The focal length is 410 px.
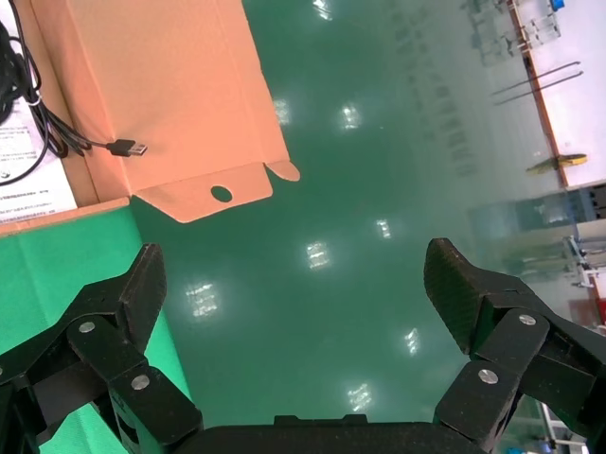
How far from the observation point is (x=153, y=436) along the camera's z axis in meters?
0.07

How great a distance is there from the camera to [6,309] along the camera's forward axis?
303 millimetres

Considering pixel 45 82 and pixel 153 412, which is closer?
pixel 153 412

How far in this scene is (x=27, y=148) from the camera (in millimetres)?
335

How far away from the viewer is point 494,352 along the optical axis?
0.09 meters

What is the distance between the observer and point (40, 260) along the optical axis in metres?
0.33

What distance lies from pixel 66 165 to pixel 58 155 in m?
0.01

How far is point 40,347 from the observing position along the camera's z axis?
89 mm

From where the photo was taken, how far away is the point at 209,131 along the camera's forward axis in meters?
0.39

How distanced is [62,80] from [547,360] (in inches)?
16.26

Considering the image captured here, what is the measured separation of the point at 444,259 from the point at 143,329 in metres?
0.10

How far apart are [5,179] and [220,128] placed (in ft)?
0.63

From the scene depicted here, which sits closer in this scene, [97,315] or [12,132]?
[97,315]

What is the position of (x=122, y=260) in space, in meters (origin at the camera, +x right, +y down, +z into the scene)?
(-0.176, 0.033, 0.389)

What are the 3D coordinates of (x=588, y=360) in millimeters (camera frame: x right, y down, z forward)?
(62, 29, 95)

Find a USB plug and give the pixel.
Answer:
(130, 148)

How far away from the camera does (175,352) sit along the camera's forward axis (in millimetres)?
413

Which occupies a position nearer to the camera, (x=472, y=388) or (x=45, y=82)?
(x=472, y=388)
